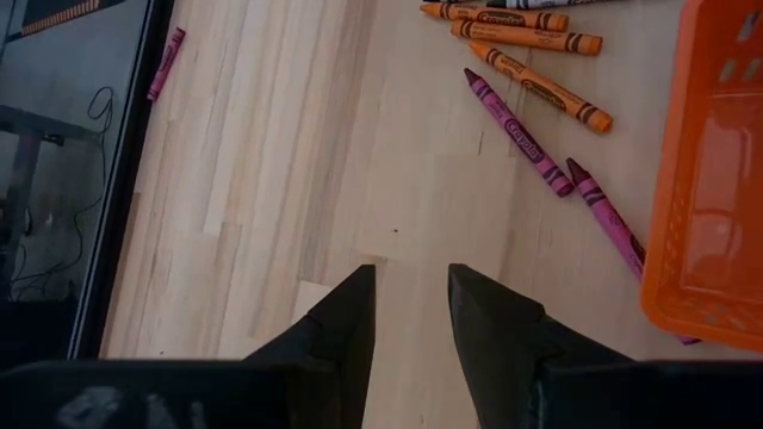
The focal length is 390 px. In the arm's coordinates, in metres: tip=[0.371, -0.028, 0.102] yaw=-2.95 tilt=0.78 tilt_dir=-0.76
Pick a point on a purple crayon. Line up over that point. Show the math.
Purple crayon: pixel (546, 167)
Where the gripper would land: (506, 300)
Error right in the picture ≈ 0.027 m
Error up in the picture ≈ 0.064 m
Picture right, in the arm's axes = (cos(yaw), sin(yaw)) = (cos(-2.95), sin(-2.95)) = (-0.982, -0.190)
Picture up, in the arm's axes = (-sin(yaw), cos(yaw)) = (0.190, -0.982)
Move = error right * picture right + error up * picture up = 0.027 * (-0.982, -0.190) + 0.064 * (0.190, -0.982) = (-0.014, -0.068) m
Goal = tip + move = (0.371, -0.028) + (-0.014, -0.068) = (0.357, -0.096) m
Distance to move = sqrt((-0.014)^2 + (-0.068)^2) = 0.069 m
Lined up before the move (within 0.02 m)? 0.069 >= 0.02, so no
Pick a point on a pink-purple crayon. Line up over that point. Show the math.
Pink-purple crayon: pixel (608, 216)
Where the gripper would land: (506, 300)
Error right in the picture ≈ 0.051 m
Error up in the picture ≈ 0.036 m
Picture right, in the arm's axes = (cos(yaw), sin(yaw)) = (cos(-2.95), sin(-2.95)) = (-0.982, -0.190)
Picture up, in the arm's axes = (-sin(yaw), cos(yaw)) = (0.190, -0.982)
Move = error right * picture right + error up * picture up = 0.051 * (-0.982, -0.190) + 0.036 * (0.190, -0.982) = (-0.043, -0.045) m
Goal = tip + move = (0.371, -0.028) + (-0.043, -0.045) = (0.328, -0.073) m
Distance to move = sqrt((-0.043)^2 + (-0.045)^2) = 0.062 m
Lined up before the move (within 0.02 m)? 0.062 >= 0.02, so no
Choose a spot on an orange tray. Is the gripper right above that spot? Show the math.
Orange tray: pixel (703, 274)
Where the gripper would land: (506, 300)
Error right in the picture ≈ 0.081 m
Error up in the picture ≈ 0.009 m
Picture right, in the arm's axes = (cos(yaw), sin(yaw)) = (cos(-2.95), sin(-2.95)) = (-0.982, -0.190)
Picture up, in the arm's axes = (-sin(yaw), cos(yaw)) = (0.190, -0.982)
Move = error right * picture right + error up * picture up = 0.081 * (-0.982, -0.190) + 0.009 * (0.190, -0.982) = (-0.078, -0.024) m
Goal = tip + move = (0.371, -0.028) + (-0.078, -0.024) = (0.293, -0.052) m
Distance to move = sqrt((-0.078)^2 + (-0.024)^2) = 0.082 m
Lined up (within 0.02 m)? 0.082 >= 0.02, so no
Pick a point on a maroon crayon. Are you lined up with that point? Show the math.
Maroon crayon: pixel (171, 53)
Where the gripper would land: (506, 300)
Error right in the picture ≈ -0.316 m
Error up in the picture ≈ 0.259 m
Picture right, in the arm's axes = (cos(yaw), sin(yaw)) = (cos(-2.95), sin(-2.95)) = (-0.982, -0.190)
Picture up, in the arm's axes = (-sin(yaw), cos(yaw)) = (0.190, -0.982)
Move = error right * picture right + error up * picture up = -0.316 * (-0.982, -0.190) + 0.259 * (0.190, -0.982) = (0.360, -0.194) m
Goal = tip + move = (0.371, -0.028) + (0.360, -0.194) = (0.731, -0.222) m
Distance to move = sqrt(0.360^2 + (-0.194)^2) = 0.409 m
Lined up (within 0.02 m)? 0.409 >= 0.02, so no
